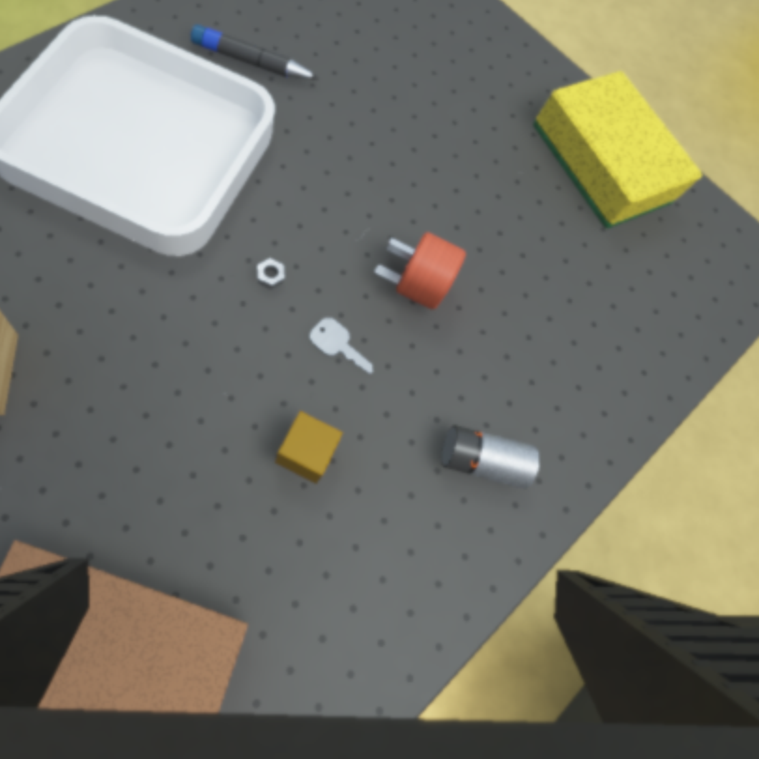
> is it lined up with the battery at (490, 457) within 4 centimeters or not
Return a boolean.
false
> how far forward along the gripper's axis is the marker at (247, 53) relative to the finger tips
Still 37.5 centimeters.
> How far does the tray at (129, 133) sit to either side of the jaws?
About 13.7 centimeters left.
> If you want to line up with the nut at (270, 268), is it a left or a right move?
Left, judging by the image.
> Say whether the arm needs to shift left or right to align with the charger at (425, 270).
Right, judging by the image.
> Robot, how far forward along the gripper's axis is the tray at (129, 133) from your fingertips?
About 33.4 centimeters.
